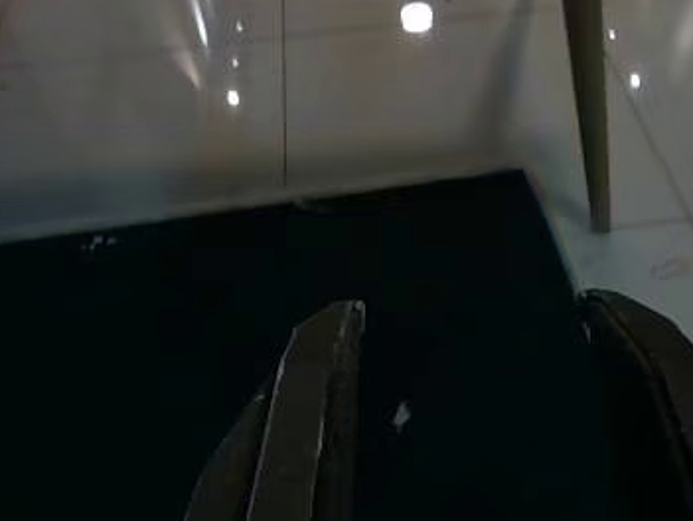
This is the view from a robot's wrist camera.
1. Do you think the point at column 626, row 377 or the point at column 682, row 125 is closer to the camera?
the point at column 626, row 377
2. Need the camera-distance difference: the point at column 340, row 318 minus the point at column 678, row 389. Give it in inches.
0.9 inches
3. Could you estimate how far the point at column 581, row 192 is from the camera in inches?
44.6 inches
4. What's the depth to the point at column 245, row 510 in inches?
2.9 inches
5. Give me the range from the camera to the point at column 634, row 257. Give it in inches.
41.2 inches
